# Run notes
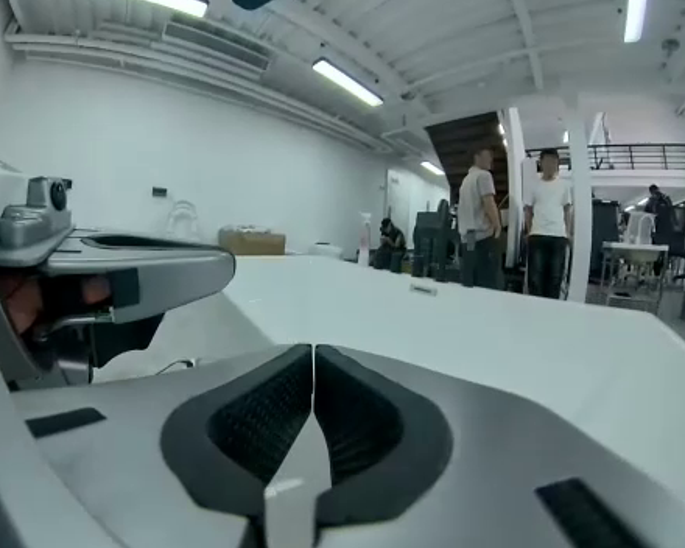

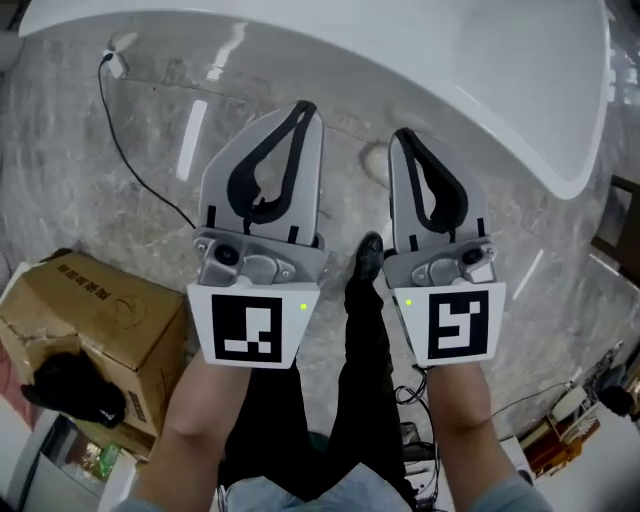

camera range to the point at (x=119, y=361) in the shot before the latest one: 0.87 meters.
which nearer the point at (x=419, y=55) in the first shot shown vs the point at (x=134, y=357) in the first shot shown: The point at (x=134, y=357) in the first shot shown.
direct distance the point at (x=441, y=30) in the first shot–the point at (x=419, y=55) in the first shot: 0.46 meters.
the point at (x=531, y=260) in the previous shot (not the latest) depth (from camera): 2.13 meters.
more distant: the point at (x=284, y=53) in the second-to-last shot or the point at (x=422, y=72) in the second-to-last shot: The point at (x=422, y=72) in the second-to-last shot.
